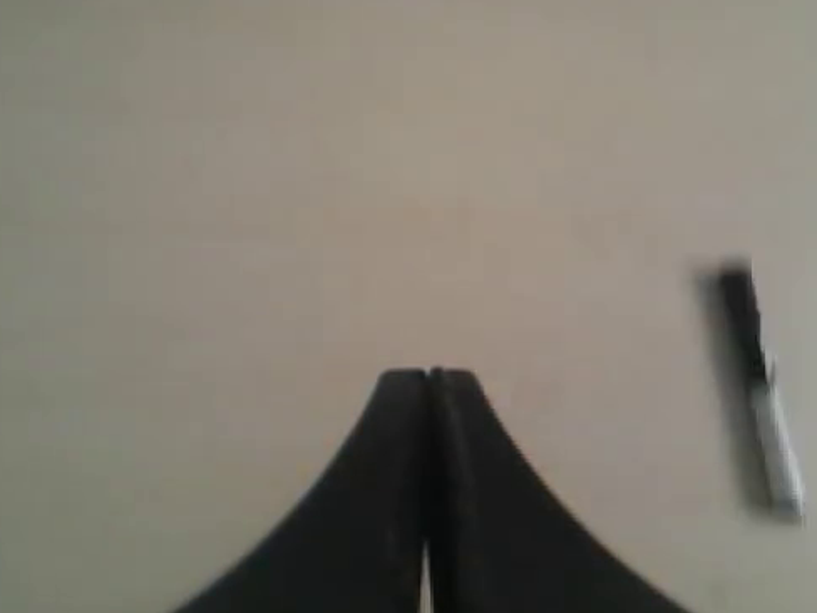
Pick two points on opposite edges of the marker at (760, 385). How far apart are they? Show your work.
Actual size ≈ 13.0 cm
Edges: (732, 266), (793, 518)
Size in the image = √((793 − 732)² + (518 − 266)²) = 259 px
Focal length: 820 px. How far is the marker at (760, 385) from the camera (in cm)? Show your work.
Distance = focal length × actual size / size in the image = 820 × 13.0 / 259 = 41.2 cm
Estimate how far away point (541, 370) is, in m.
0.418
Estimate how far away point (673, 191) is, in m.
0.470
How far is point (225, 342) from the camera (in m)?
0.398
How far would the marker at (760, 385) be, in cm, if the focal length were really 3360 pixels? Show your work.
Distance = focal length × actual size / size in the image = 3360 × 13.0 / 259 = 168.6 cm
